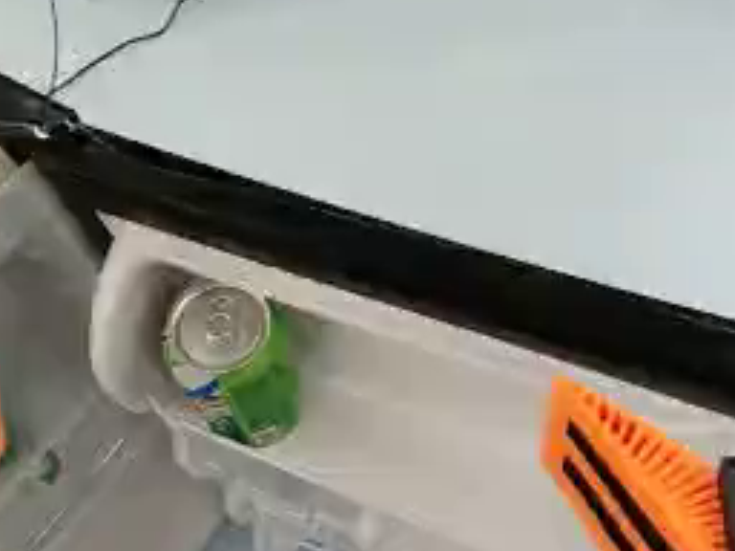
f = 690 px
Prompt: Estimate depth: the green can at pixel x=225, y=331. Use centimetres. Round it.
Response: about 35 centimetres

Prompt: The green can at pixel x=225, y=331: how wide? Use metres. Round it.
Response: about 0.06 metres

